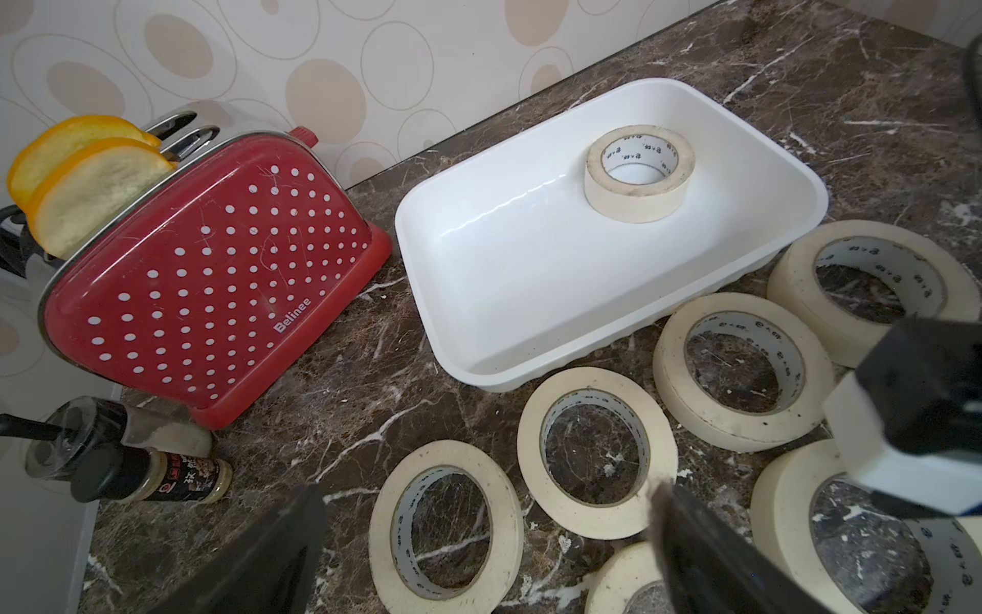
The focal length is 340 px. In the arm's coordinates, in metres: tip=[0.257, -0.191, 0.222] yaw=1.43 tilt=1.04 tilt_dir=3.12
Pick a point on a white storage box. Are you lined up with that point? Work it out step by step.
White storage box: at (504, 266)
Going straight down, the gripper lands at: (544, 525)
Offset right in the picture ≈ -0.023 m
Offset up in the picture ≈ 0.240 m
Picture right, in the arm's axes = (cos(yaw), sin(yaw)) = (cos(1.43), sin(1.43)) = (0.140, 0.990)
Picture up, in the arm's axes = (-sin(yaw), cos(yaw)) = (-0.990, 0.140)
Move = offset right × picture right + offset up × picture up = -0.023 × (0.140, 0.990) + 0.240 × (-0.990, 0.140) = (-0.241, 0.011) m
Goal = tip + move = (0.257, -0.191) + (-0.241, 0.011) = (0.016, -0.180) m
Length of the move = √((-0.241)² + 0.011²) = 0.241 m
Lined up (within 0.02 m)? 0.241 ≥ 0.02, so no
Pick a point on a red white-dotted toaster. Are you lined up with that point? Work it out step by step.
Red white-dotted toaster: at (213, 287)
Going straight down, the gripper lands at: (544, 525)
Offset right in the picture ≈ -0.262 m
Offset up in the picture ≈ 0.166 m
Picture right, in the arm's axes = (cos(yaw), sin(yaw)) = (cos(1.43), sin(1.43)) = (0.140, 0.990)
Picture up, in the arm's axes = (-sin(yaw), cos(yaw)) = (-0.990, 0.140)
Move = offset right × picture right + offset up × picture up = -0.262 × (0.140, 0.990) + 0.166 × (-0.990, 0.140) = (-0.201, -0.236) m
Goal = tip + move = (0.257, -0.191) + (-0.201, -0.236) = (0.056, -0.427) m
Length of the move = √((-0.201)² + (-0.236)²) = 0.310 m
Lined up (within 0.02 m)? 0.310 ≥ 0.02, so no
